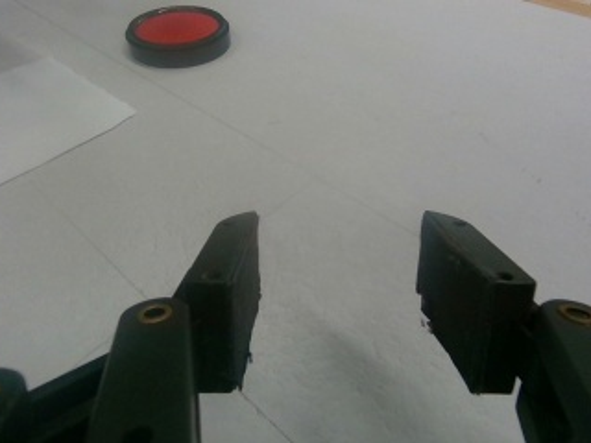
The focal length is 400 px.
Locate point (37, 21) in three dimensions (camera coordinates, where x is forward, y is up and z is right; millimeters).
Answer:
(305, 151, -194)

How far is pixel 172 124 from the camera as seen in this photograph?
0.22 meters

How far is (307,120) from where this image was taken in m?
0.22

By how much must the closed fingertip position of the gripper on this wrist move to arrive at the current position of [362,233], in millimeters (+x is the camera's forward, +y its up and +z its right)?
(55, 1, 17)

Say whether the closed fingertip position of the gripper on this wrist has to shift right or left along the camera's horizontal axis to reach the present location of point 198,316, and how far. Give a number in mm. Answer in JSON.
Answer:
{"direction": "left", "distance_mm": 29}

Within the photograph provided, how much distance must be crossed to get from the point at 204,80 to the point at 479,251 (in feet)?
0.71

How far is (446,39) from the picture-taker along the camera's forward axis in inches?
11.33

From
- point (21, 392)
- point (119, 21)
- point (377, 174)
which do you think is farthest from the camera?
point (119, 21)

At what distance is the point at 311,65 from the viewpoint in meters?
0.26

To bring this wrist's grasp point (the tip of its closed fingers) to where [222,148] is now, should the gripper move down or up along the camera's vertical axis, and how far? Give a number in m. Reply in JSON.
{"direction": "up", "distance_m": 0.043}

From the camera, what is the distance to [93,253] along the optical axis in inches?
6.32

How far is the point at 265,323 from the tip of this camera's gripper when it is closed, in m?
0.05

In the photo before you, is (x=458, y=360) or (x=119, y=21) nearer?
(x=458, y=360)

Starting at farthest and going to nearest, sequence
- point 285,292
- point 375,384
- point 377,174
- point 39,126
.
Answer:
point 39,126
point 377,174
point 285,292
point 375,384

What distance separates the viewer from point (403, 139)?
210 mm

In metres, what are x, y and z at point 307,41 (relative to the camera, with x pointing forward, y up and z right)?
(0.285, 0.128, 0.009)

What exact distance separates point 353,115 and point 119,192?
0.13m

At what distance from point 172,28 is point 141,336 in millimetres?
262

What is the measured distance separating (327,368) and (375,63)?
0.681ft

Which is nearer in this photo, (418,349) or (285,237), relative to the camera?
(418,349)

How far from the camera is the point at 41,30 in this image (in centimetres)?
29.4

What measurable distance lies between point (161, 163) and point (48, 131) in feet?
0.23

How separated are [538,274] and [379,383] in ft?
0.26

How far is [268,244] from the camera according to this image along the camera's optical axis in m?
0.16

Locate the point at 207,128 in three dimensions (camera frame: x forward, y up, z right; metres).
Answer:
(0.216, 0.050, -0.047)

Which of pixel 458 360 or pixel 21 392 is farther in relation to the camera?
pixel 458 360

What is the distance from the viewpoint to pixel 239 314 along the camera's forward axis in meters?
0.08
